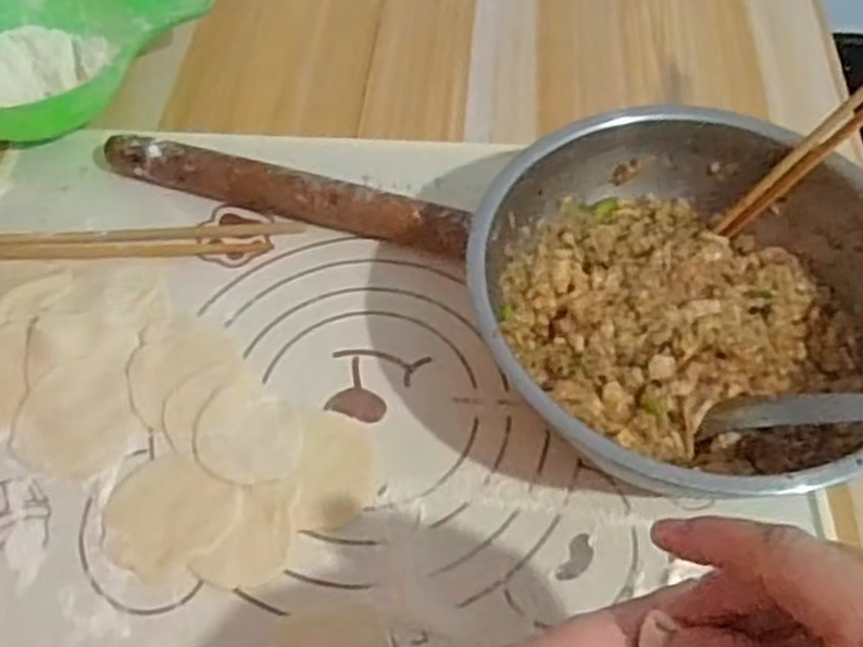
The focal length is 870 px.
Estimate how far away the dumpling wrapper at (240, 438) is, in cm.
46.0
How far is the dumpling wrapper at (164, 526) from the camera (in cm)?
43.8
